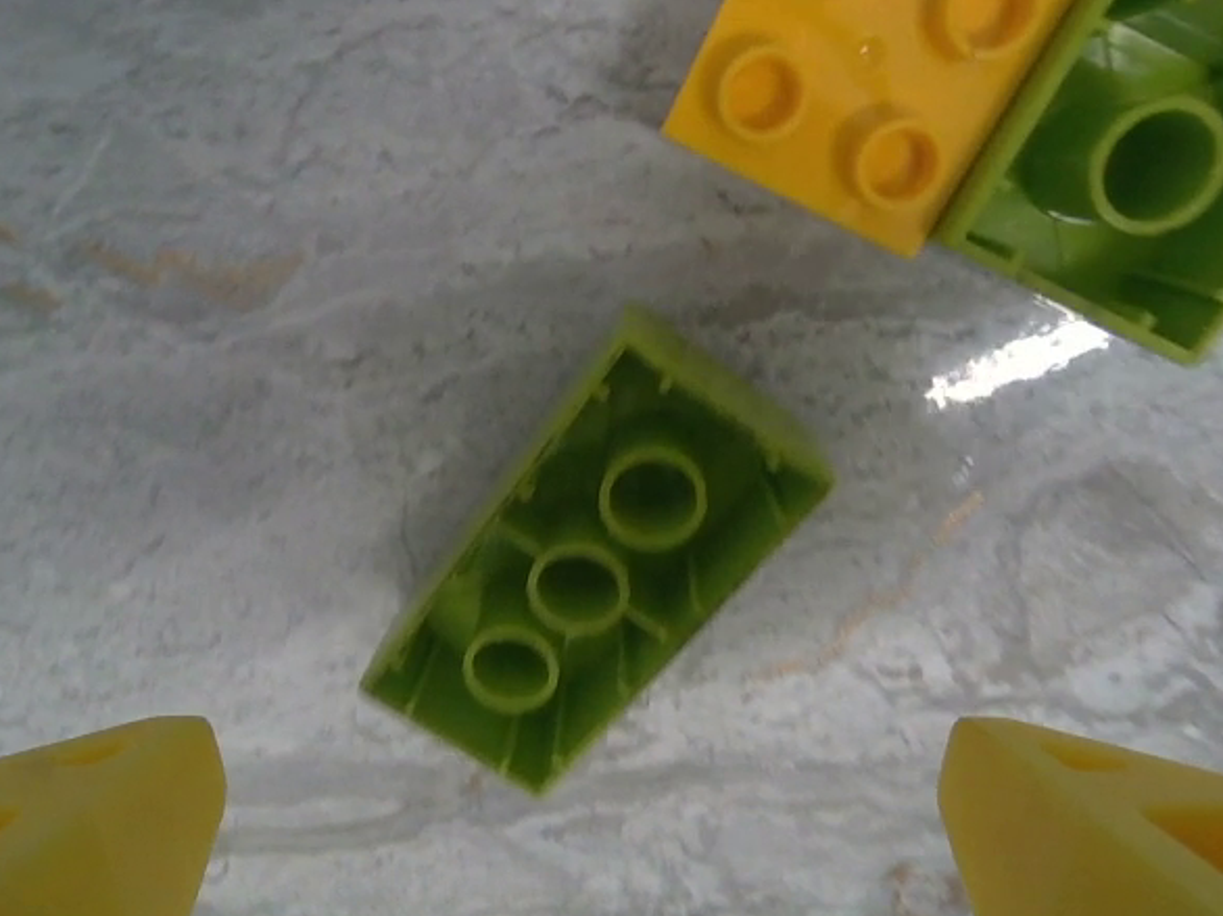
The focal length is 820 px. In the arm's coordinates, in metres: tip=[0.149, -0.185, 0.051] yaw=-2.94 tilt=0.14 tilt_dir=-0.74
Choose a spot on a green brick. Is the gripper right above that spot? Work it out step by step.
Green brick: at (666, 476)
Where the gripper would land: (592, 648)
Error right in the picture ≈ 0.010 m
Error up in the picture ≈ 0.027 m
Picture right, in the arm's axes = (cos(yaw), sin(yaw)) = (cos(-2.94), sin(-2.94)) = (-0.980, -0.200)
Picture up, in the arm's axes = (-sin(yaw), cos(yaw)) = (0.200, -0.980)
Move = error right × picture right + error up × picture up = 0.010 × (-0.980, -0.200) + 0.027 × (0.200, -0.980) = (-0.004, -0.028) m
Goal = tip + move = (0.149, -0.185) + (-0.004, -0.028) = (0.145, -0.213) m
Distance to move = √((-0.004)² + (-0.028)²) = 0.028 m
Lined up (within 0.02 m)? 0.028 ≥ 0.02, so no
